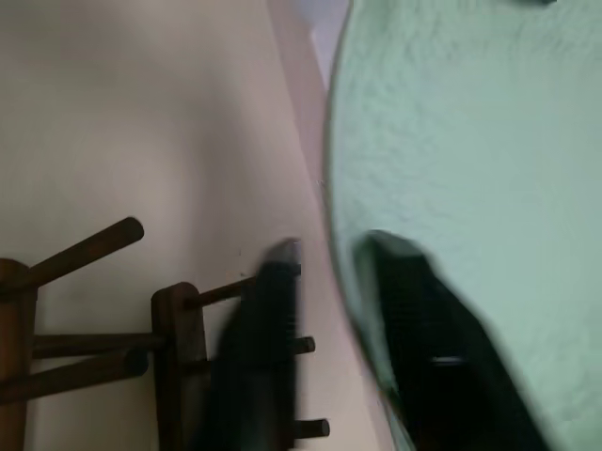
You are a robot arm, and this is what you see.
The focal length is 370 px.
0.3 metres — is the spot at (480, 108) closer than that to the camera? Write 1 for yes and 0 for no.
1
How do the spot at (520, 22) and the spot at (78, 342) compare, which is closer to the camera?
the spot at (520, 22)
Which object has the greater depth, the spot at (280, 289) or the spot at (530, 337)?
the spot at (530, 337)
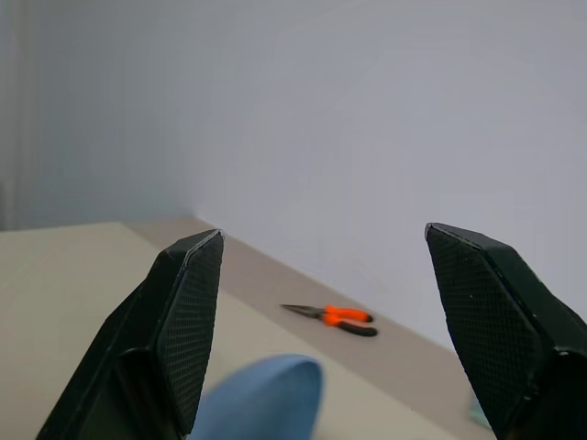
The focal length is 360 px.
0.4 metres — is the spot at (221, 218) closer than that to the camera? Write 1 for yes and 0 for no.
0
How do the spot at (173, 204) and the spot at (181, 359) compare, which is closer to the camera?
the spot at (181, 359)
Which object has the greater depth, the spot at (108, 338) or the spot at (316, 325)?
the spot at (316, 325)
